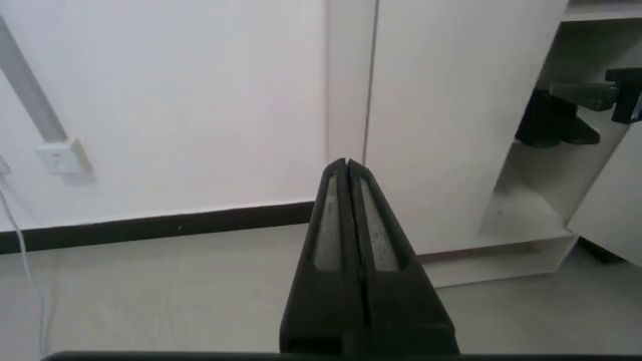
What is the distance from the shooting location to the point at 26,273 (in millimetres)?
627

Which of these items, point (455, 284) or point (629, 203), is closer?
point (629, 203)

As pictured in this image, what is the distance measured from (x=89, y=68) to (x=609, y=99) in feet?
2.110

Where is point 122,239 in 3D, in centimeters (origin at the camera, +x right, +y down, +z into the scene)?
(-39.9, 11.3, 66.5)

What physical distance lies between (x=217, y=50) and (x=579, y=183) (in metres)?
0.646

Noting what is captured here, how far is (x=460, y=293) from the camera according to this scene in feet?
2.058

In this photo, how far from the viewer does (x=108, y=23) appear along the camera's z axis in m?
0.475

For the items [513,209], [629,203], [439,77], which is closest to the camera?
[439,77]

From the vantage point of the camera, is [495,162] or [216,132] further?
[216,132]

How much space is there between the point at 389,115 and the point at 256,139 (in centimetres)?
30.1

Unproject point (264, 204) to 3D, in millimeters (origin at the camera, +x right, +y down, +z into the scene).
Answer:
(-113, 42, 685)

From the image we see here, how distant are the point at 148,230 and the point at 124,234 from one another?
48 mm

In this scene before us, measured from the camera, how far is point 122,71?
1.678 feet

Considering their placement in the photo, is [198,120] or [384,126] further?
[198,120]

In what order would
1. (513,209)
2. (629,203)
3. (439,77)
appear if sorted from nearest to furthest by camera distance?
(439,77)
(629,203)
(513,209)

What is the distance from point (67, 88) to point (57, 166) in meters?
0.138

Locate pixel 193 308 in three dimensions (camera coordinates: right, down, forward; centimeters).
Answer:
(-22.5, 22.4, 58.5)

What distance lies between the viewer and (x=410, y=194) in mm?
461

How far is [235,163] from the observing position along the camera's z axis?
0.626 m

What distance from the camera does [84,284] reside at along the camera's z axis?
0.615 meters

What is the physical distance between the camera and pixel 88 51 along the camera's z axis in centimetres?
49.0

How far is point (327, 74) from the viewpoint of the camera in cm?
56.1

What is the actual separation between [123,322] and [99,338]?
4.0cm
